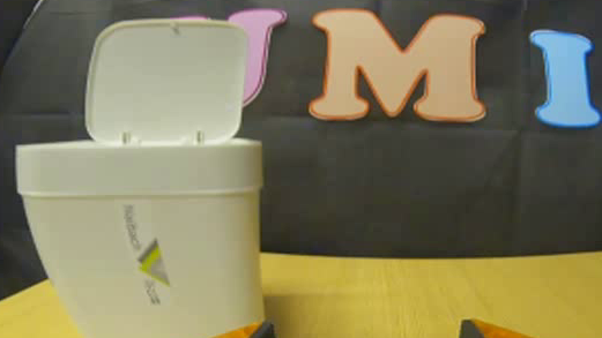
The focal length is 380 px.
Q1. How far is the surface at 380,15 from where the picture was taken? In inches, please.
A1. 26.3 in

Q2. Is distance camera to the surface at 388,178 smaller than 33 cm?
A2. No

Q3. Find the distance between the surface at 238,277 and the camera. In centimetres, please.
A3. 30.1 cm

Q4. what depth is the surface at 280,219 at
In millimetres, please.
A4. 752 mm

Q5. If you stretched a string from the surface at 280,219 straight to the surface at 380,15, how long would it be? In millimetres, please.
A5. 521 mm

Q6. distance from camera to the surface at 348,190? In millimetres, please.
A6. 715 mm

